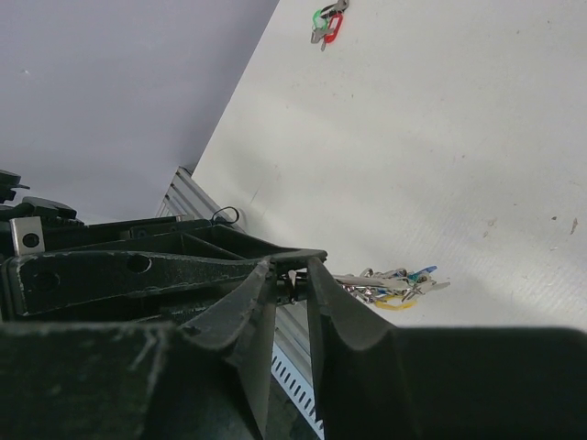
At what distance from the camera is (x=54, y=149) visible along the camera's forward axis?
2.080 ft

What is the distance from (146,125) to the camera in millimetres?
710

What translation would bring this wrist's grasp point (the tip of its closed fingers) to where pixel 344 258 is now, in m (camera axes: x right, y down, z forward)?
(0.067, 0.030, 0.323)

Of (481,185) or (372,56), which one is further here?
(372,56)

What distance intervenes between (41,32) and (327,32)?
44.5 cm

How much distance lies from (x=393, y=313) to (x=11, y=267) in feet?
1.213

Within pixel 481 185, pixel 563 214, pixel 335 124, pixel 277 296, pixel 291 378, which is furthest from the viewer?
pixel 335 124

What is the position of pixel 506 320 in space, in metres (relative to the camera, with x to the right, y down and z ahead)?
(0.204, 0.094, 0.340)

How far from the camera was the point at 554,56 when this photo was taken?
1.178 feet

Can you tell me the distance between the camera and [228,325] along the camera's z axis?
0.077 m

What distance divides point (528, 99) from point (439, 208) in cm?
14.2

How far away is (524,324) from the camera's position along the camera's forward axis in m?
0.331

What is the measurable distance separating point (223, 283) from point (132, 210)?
2.342 feet

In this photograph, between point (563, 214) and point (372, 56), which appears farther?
point (372, 56)

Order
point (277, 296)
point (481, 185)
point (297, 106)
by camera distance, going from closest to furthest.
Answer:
point (277, 296), point (481, 185), point (297, 106)

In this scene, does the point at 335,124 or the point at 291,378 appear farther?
the point at 335,124

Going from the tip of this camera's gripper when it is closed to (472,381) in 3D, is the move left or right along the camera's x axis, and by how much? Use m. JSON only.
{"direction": "right", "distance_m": 0.017}

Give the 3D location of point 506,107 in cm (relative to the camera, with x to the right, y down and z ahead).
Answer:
(22.7, -12.3, 37.8)

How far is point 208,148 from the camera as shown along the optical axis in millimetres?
739

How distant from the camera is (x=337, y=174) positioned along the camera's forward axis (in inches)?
20.01

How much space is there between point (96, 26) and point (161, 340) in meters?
0.715

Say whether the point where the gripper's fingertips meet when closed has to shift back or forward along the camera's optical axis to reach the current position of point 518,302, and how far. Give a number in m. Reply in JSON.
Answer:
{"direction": "forward", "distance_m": 0.187}

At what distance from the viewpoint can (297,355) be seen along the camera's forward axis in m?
0.492

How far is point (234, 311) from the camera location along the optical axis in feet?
0.288

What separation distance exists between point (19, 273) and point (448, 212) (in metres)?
0.383

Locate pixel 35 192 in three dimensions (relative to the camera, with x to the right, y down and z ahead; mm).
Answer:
(-478, -56, 650)

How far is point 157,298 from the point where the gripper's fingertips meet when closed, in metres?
0.059
